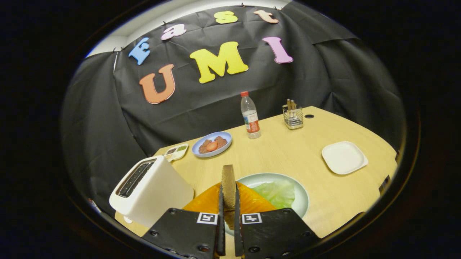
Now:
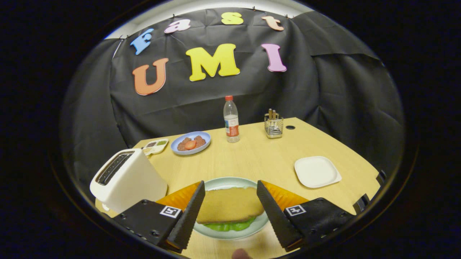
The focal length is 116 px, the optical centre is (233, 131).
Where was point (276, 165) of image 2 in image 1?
[303, 156]
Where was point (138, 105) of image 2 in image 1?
[151, 114]
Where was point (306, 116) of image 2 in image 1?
[321, 103]
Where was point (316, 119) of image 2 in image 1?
[332, 106]
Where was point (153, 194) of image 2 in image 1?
[180, 201]
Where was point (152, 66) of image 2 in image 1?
[158, 74]
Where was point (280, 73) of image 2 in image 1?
[288, 64]
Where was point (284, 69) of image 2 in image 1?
[291, 59]
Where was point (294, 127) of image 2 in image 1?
[312, 116]
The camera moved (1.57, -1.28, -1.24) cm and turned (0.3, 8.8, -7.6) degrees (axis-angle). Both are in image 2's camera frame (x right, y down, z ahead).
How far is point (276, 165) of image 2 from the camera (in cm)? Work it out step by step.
In image 1: (303, 156)
Lens distortion: too large to triangulate
Estimated depth ≈ 34.8 cm
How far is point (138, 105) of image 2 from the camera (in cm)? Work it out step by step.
In image 1: (151, 114)
Lens distortion: too large to triangulate
Estimated depth ≈ 64.0 cm
